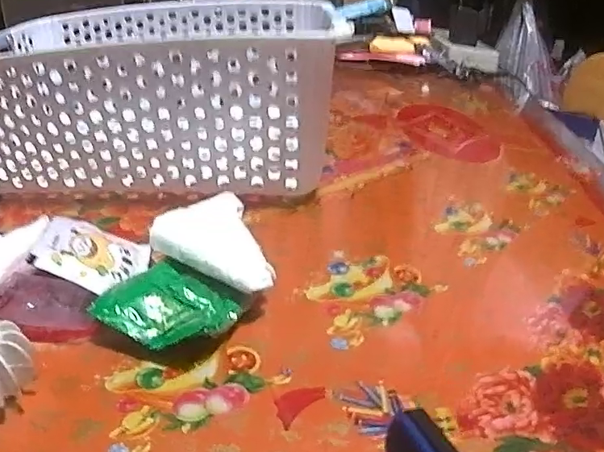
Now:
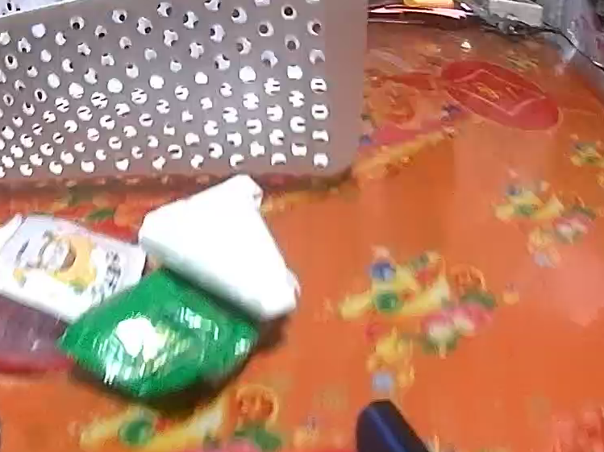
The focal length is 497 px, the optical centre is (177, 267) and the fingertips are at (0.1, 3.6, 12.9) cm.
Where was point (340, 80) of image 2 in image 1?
[309, 120]
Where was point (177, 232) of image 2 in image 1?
[181, 230]
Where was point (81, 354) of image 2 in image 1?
[108, 319]
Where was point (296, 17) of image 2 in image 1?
[275, 67]
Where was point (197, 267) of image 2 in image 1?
[196, 258]
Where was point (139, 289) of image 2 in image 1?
[149, 274]
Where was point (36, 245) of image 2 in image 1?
[66, 238]
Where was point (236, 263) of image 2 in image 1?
[228, 254]
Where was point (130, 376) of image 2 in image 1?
[147, 335]
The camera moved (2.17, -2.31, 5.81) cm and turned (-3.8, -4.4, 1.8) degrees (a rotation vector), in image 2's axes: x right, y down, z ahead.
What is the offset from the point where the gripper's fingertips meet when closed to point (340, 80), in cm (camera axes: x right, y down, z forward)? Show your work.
Same point in image 1: (309, 120)
Lens distortion: too large to triangulate
Depth ≈ 22.5 cm
Right of the camera ≈ 8.1 cm
Down from the camera ≈ -9.3 cm
Offset = (right, down, depth) − fingertips = (8.1, -9.3, 22.5) − (0.1, 3.6, 12.9) = (8.0, -12.9, 9.6) cm
Between the fingers? no
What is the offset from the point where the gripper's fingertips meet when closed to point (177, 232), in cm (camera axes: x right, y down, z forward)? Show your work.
Same point in image 1: (181, 230)
Lens distortion: small
Corrected for the turn = (181, 230) rotated by (3.8, 4.4, -1.8) degrees = (218, 196)
Parallax in x = 218 − 177 = 41 px
Pixels from centre = 218 − 177 = 41 px
Depth = (focal length × move right − pixels from centre × move ahead) / parallax = (497 × 2.17 − 41 × 5.81) / 41 = (1078.49 − 238.21) / 41 = 840.28 / 41 = 20.5 cm
Right of the camera = (x − centre x) × depth / focal length = (177 − 177) × 20.5 / 497 = 0.0 cm
Down from the camera = (y − centre y) × depth / focal length = (232 − 267) × 20.5 / 497 = -1.4 cm
Offset = (right, down, depth) − fingertips = (0.0, -1.4, 20.5) − (0.1, 3.6, 12.9) = (-0.1, -5.0, 7.6) cm
Between the fingers? no
